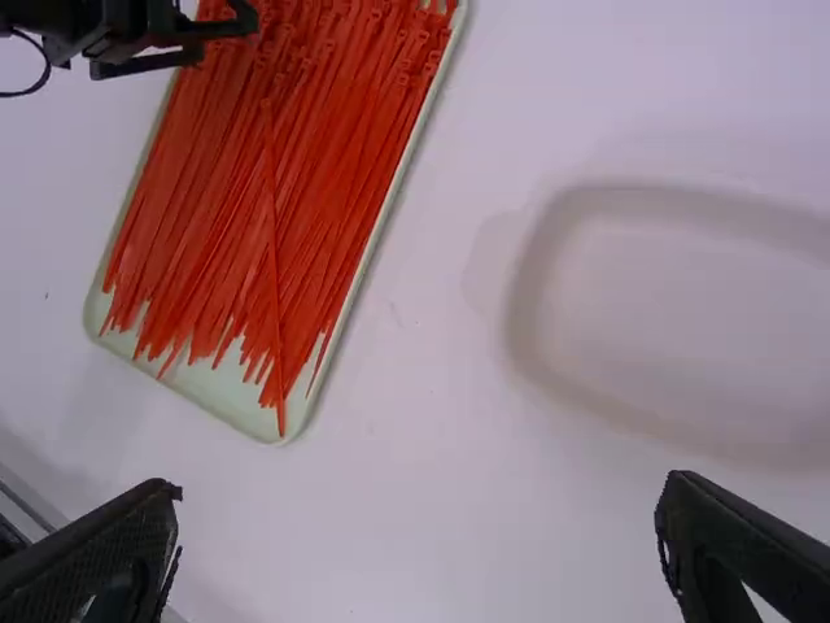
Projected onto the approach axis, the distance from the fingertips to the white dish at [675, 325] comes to 0.193m.
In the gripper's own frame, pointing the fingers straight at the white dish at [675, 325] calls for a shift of 0.148m right and 0.059m down.
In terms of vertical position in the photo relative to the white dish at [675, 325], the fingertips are further down.
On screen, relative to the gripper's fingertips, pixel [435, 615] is lower.
